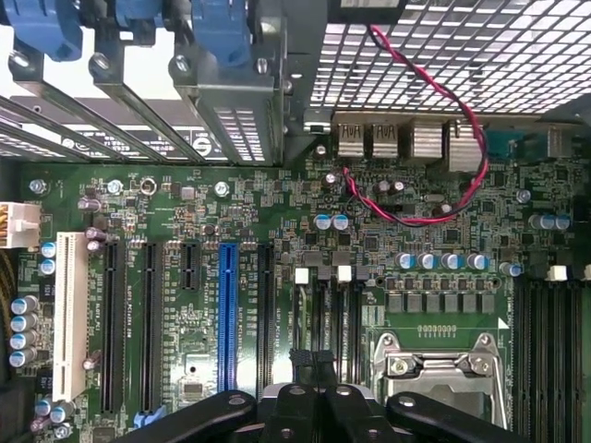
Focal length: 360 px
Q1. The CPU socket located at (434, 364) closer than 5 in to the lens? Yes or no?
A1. No

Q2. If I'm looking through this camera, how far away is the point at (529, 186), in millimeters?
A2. ~211 mm

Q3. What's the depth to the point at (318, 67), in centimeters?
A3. ~12.6 cm

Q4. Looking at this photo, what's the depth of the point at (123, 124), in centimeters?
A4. ~13.4 cm

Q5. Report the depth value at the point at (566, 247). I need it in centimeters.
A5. ~21.1 cm

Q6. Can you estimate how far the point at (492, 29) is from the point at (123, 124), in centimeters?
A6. ~12.5 cm

